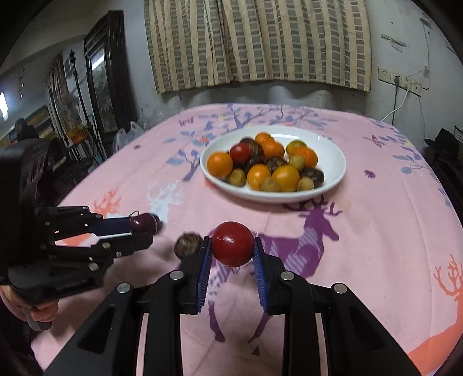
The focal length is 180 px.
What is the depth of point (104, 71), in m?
0.950
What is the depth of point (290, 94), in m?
0.894
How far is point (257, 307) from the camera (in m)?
0.144
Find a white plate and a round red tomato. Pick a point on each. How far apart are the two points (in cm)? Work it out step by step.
White plate: at (332, 161), depth ≈ 27.6 cm
Round red tomato: at (232, 240), depth ≈ 10.9 cm
Gap across the image ≈ 19.8 cm
Depth gap = 27.6 − 10.9 = 16.7 cm
Total distance = √(gap across the image² + depth gap²) = √(19.8² + 16.7²) = 25.9 cm
